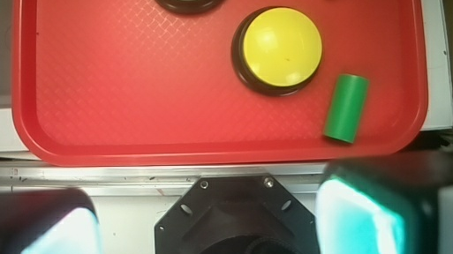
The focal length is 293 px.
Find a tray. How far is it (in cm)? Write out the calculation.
Location: (103, 106)
Edges: (14, 25), (422, 25)
Size in pixels = 422 - 14 = 408 px
Physical size: about 41.1 cm
Depth = focal length * physical size / size in pixels = 293 * 41.1 / 408 = 29.5 cm
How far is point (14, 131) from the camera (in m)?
0.297
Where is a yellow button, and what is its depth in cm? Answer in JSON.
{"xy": [281, 48], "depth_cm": 25.8}
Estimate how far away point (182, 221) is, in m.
0.261
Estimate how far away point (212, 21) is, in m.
0.292
